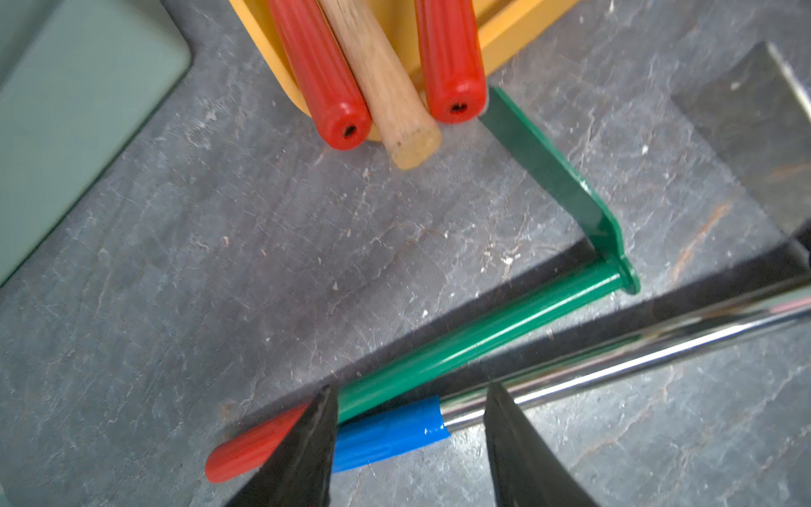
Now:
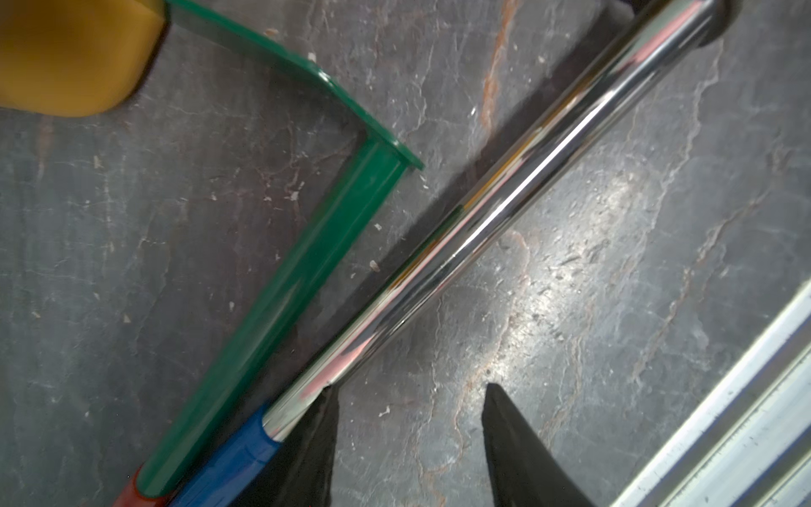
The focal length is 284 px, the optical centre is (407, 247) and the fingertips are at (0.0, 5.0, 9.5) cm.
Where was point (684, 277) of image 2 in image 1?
[784, 443]
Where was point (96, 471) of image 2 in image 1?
[253, 384]
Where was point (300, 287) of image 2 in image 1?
[506, 330]
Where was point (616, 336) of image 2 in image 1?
[719, 462]
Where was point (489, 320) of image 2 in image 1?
[624, 410]
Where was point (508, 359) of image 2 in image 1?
[628, 443]
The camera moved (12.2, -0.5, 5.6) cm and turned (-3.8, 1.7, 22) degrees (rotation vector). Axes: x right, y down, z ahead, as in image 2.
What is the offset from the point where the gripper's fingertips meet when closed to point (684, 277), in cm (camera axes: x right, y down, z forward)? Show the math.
Same point in image 1: (784, 443)
Lens distortion: small
With the camera's turn undone = (784, 443) rotated by (3.8, -1.7, -22) degrees = (792, 269)
Parallax in x = 792 - 684 = 108 px
Pixels from centre = 792 - 407 = 385 px
Depth = (focal length * move right - pixels from centre * move ahead) / parallax = (284 * 12.2 - 385 * 5.6) / 108 = (3464.8 - 2156) / 108 = 1308.8 / 108 = 12.1 cm
Right of the camera = (x - centre x) * depth / focal length = (684 - 407) * 12.1 / 284 = 11.8 cm
Down from the camera = (y - centre y) * depth / focal length = (277 - 247) * 12.1 / 284 = 1.3 cm
Offset = (right, down, depth) - fingertips = (11.8, 1.3, 12.1) - (0.0, 5.0, 9.5) = (11.8, -3.7, 2.6) cm
Would the fingertips close on that exact spot? no
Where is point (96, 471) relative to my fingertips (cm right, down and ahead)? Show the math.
Same point in image 1: (253, 384)
Lens distortion: small
With the camera's turn undone = (253, 384) rotated by (3.8, -1.7, -22) degrees = (306, 411)
Parallax in x = 306 - 96 = 210 px
Pixels from centre = 306 - 407 = -101 px
Depth = (focal length * move right - pixels from centre * move ahead) / parallax = (284 * 12.2 - (-101) * 5.6) / 210 = (3464.8 - (-565.6)) / 210 = 4030.4 / 210 = 19.2 cm
Right of the camera: about -21.2 cm
Down from the camera: about 14.3 cm
Offset = (right, down, depth) - fingertips = (-21.2, 14.3, 19.2) - (0.0, 5.0, 9.5) = (-21.2, 9.3, 9.7) cm
Would the fingertips close on that exact spot? no
